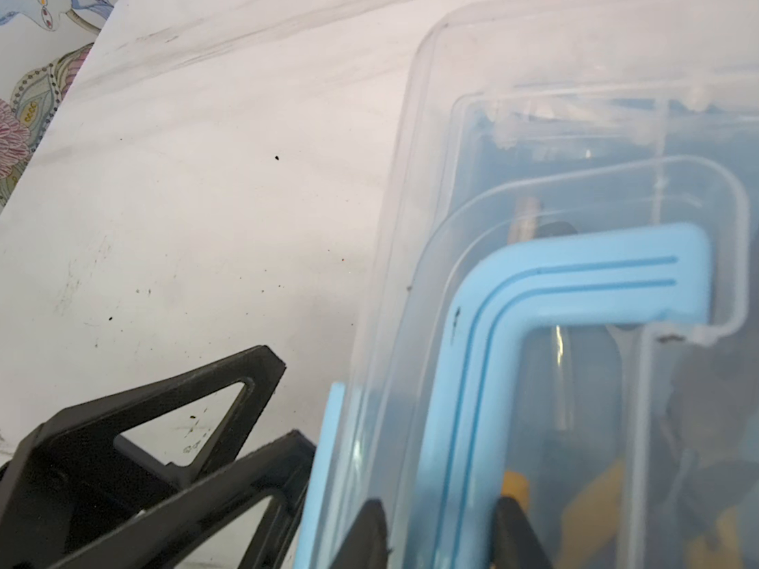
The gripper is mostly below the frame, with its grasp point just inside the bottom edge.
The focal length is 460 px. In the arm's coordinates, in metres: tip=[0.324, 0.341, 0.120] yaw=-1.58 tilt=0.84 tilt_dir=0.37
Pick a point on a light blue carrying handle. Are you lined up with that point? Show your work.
Light blue carrying handle: at (623, 277)
Where the gripper would land if lowered straight down: (429, 529)
Gap right in the image ≈ 0.044 m
Gap up in the image ≈ 0.045 m
Image right, in the arm's axes = (cos(yaw), sin(yaw)) = (cos(-1.58), sin(-1.58)) = (-0.009, -1.000)
Image up, in the arm's axes = (-sin(yaw), cos(yaw)) = (1.000, -0.009)
Move = gap right × image right + gap up × image up = 0.044 × (-0.009, -1.000) + 0.045 × (1.000, -0.009) = (0.045, -0.044) m
Goal = tip + move = (0.324, 0.341) + (0.045, -0.044) = (0.369, 0.297) m
Distance to move = √(0.045² + (-0.044)²) = 0.063 m
Lined up (within 0.02 m)? 0.063 ≥ 0.02, so no
